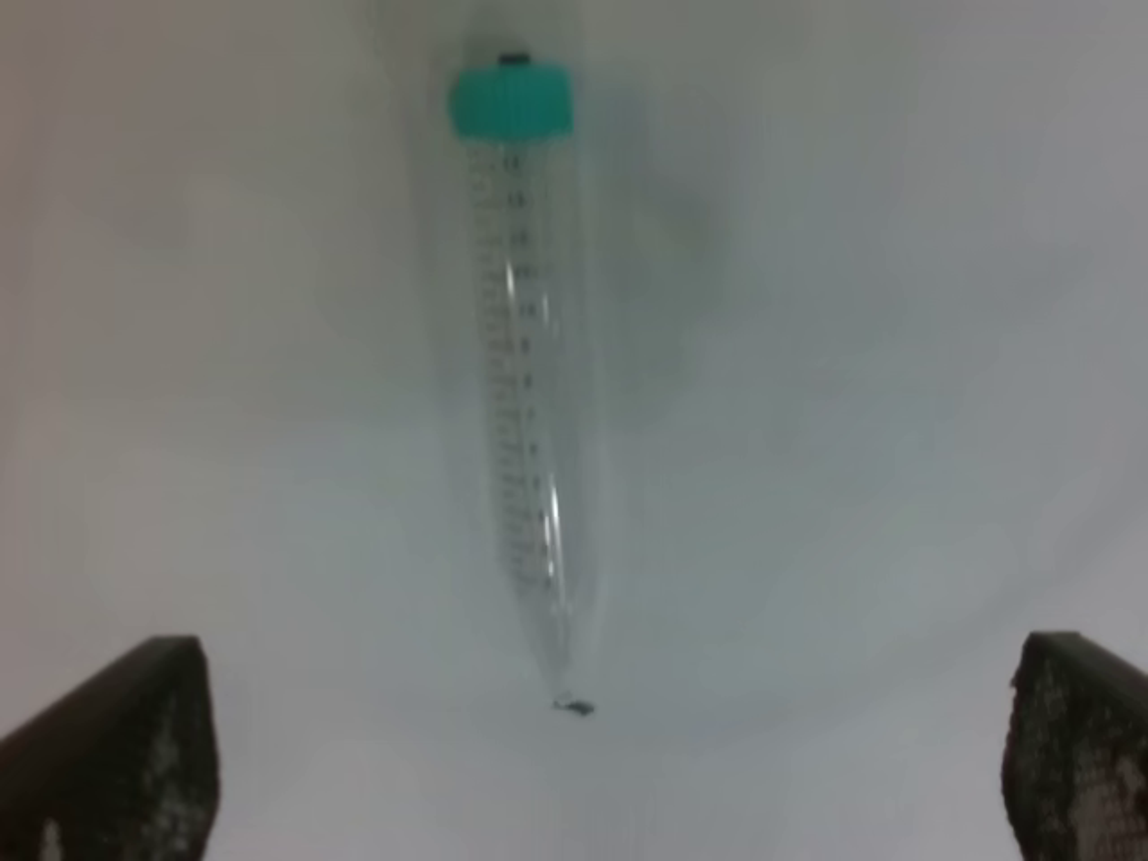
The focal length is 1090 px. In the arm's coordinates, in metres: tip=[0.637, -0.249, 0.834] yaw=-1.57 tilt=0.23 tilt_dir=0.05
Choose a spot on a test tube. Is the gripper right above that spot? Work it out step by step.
Test tube: at (526, 357)
Going straight down, the gripper lands at: (580, 509)
Error right in the picture ≈ -0.010 m
Error up in the picture ≈ 0.029 m
Picture right, in the arm's axes = (cos(yaw), sin(yaw)) = (cos(-1.57), sin(-1.57)) = (0.001, -1.000)
Picture up, in the arm's axes = (-sin(yaw), cos(yaw)) = (1.000, 0.001)
Move = error right × picture right + error up × picture up = -0.010 × (0.001, -1.000) + 0.029 × (1.000, 0.001) = (0.029, 0.010) m
Goal = tip + move = (0.637, -0.249) + (0.029, 0.010) = (0.666, -0.239) m
Distance to move = √(0.029² + 0.010²) = 0.031 m
Lined up (within 0.02 m)? 0.031 ≥ 0.02, so no
